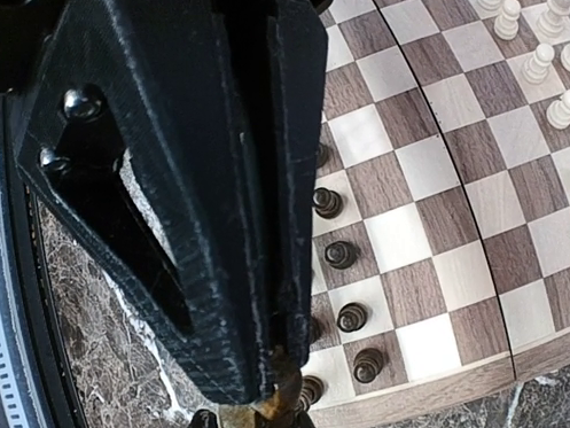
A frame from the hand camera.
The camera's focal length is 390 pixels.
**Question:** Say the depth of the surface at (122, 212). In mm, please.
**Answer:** Close to 81 mm.

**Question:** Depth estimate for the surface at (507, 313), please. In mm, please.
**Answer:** Close to 182 mm.

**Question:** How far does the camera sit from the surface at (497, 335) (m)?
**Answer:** Roughly 0.182 m.

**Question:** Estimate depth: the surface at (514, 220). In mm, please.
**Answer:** 188 mm from the camera.

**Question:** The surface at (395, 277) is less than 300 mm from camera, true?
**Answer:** yes

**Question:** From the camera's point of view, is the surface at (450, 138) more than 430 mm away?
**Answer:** no

